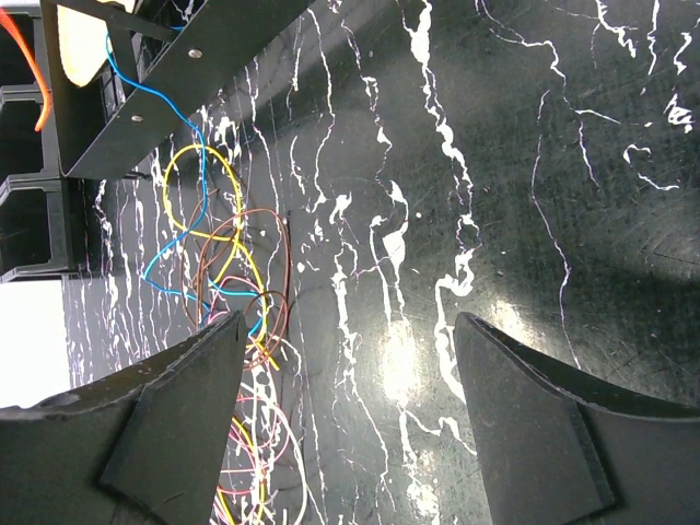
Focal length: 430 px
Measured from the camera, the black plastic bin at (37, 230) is 67.8 cm away.
